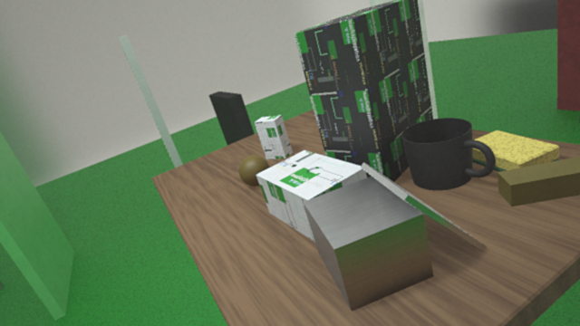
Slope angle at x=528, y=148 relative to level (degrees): 0
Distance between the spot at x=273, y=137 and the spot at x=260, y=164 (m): 0.12
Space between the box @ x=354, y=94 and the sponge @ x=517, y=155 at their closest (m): 0.07
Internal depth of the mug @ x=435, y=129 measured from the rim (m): 0.07
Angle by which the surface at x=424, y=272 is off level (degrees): 90
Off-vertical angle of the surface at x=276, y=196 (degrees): 0
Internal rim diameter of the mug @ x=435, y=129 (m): 0.09
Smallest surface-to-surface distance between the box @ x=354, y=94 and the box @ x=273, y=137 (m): 0.17
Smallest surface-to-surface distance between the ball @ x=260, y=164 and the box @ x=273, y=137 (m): 0.08
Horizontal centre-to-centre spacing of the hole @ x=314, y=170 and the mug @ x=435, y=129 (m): 0.17
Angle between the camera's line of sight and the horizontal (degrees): 21
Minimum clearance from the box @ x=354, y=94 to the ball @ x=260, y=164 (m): 0.12
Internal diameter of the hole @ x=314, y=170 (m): 0.02
